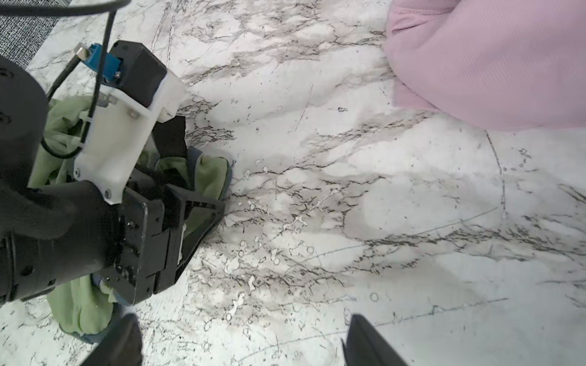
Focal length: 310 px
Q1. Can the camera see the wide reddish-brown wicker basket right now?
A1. No

Q2. How far does the camera sit from pixel (x=341, y=277)? No need to be exact.
A2. About 24cm.

Q3. Find the real distance, not the image one, between the pale pink cloth at pixel (x=555, y=38) and pixel (x=474, y=37). No need to be exact.
A3. 4cm or so.

Q4. Length of the straight line joining pixel (x=208, y=226) and pixel (x=561, y=4)? No need to be exact.
A4. Somewhere around 27cm.

